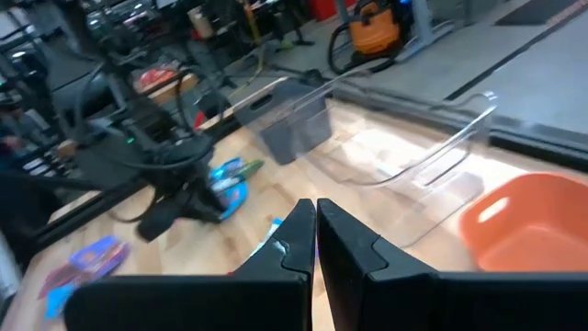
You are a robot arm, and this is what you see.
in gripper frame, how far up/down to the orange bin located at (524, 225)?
Down: 95 millimetres

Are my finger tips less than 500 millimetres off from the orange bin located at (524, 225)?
Yes

